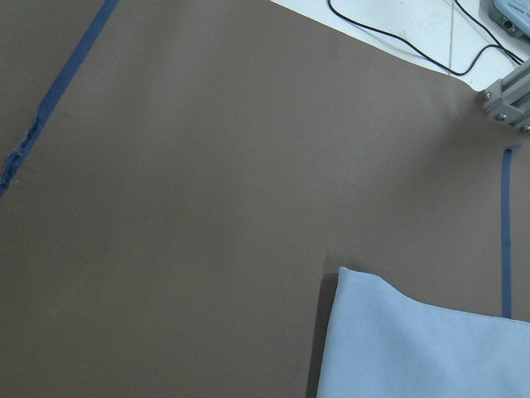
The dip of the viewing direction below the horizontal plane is 64 deg.
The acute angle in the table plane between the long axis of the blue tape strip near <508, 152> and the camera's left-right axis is 73 deg.
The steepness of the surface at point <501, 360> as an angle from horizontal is 1 deg.
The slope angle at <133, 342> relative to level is 0 deg.
